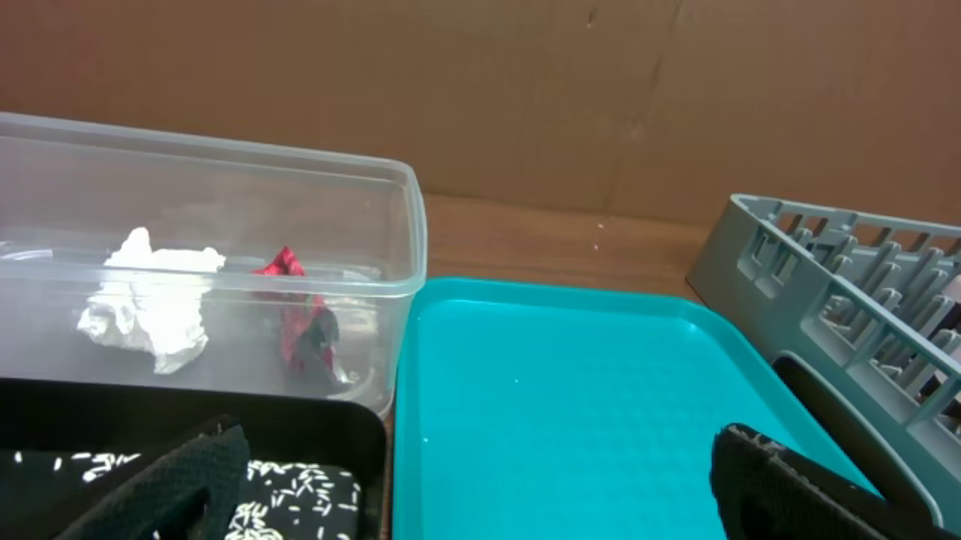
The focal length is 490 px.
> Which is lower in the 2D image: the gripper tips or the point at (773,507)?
the point at (773,507)
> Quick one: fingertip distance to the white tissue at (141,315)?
22.0cm
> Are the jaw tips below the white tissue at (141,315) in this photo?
yes
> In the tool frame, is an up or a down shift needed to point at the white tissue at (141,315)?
down
